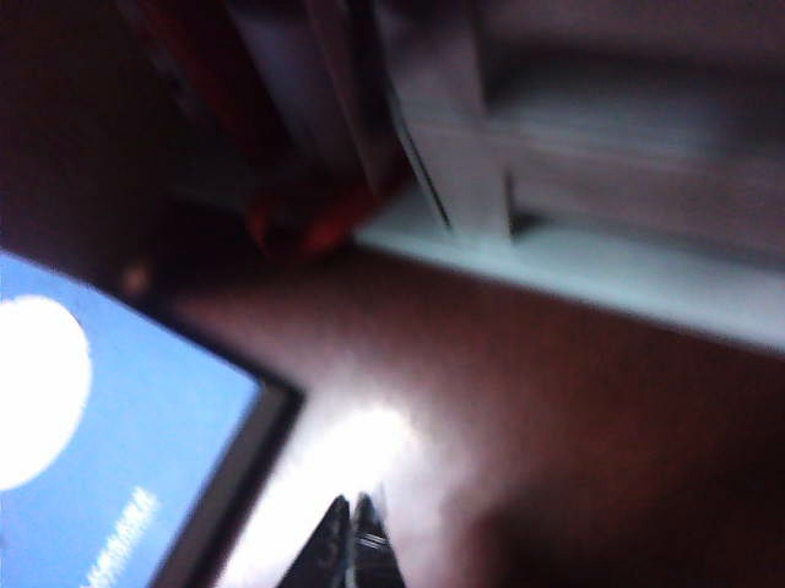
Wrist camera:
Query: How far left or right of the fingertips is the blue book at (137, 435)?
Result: 66 mm to the left
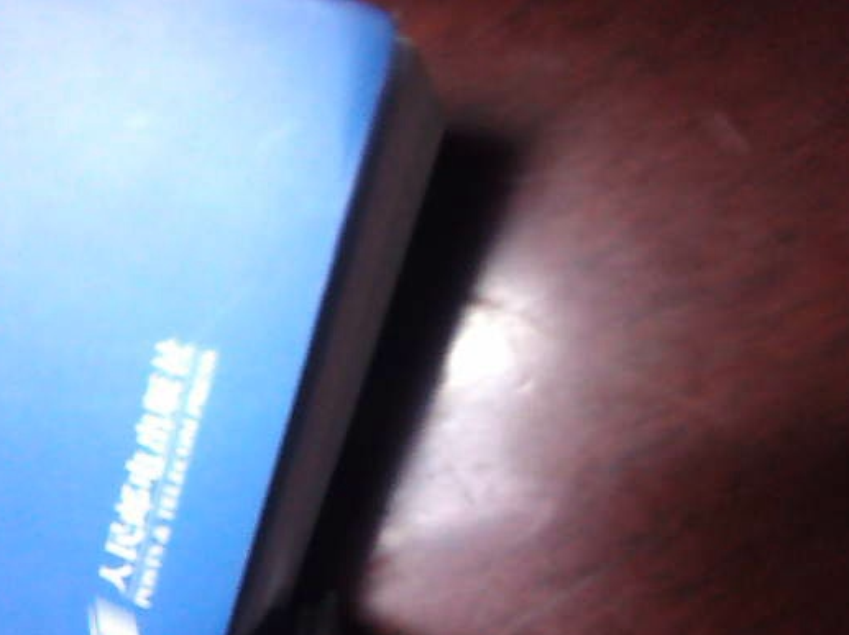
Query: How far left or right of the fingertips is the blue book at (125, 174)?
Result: 14 mm to the left
